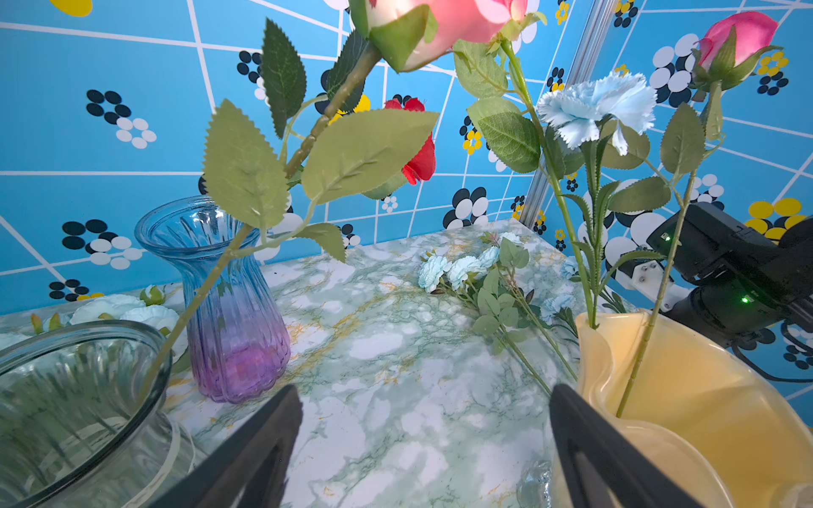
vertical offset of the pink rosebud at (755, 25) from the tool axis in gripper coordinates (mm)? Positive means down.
-132
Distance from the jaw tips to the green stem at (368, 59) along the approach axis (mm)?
81
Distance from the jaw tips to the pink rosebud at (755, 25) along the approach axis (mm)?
236
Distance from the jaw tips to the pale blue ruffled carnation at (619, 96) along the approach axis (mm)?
129
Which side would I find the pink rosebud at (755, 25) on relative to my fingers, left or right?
right
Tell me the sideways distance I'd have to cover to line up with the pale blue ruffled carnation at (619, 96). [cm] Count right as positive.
12.2
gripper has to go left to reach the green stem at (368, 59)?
yes
